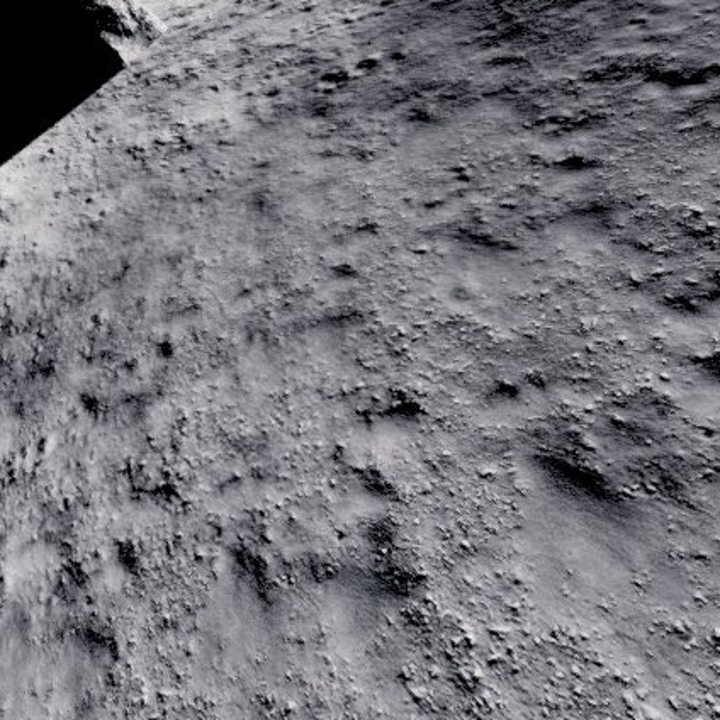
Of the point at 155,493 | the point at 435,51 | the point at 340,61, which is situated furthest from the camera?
the point at 340,61

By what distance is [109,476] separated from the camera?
30.8 ft

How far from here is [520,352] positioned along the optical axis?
727 centimetres

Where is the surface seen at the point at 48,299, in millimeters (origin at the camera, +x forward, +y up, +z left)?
(14277, 1698, 8703)

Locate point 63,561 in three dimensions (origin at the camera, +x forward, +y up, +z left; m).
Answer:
(8.70, -3.21, 4.81)

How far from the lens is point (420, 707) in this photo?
18.4ft

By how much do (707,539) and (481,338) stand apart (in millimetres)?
3311

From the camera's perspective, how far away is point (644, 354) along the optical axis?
653cm

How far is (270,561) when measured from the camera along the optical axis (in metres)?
7.19

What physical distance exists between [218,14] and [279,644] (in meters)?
27.1

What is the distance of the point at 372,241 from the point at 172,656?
277 inches

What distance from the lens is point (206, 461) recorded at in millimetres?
8686

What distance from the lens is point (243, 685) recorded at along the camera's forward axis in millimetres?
6459

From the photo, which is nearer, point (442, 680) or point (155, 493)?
point (442, 680)

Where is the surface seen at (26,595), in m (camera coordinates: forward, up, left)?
(8.60, -3.72, 5.35)

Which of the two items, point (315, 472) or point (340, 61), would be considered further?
point (340, 61)

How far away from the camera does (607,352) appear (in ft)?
22.1

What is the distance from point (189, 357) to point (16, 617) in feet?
16.2

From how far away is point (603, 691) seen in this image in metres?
5.11

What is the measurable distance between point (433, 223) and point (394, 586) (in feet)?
19.2

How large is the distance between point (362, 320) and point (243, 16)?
2010 centimetres

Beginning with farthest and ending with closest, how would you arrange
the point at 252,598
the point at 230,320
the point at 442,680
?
the point at 230,320
the point at 252,598
the point at 442,680

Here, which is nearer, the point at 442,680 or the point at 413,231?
the point at 442,680
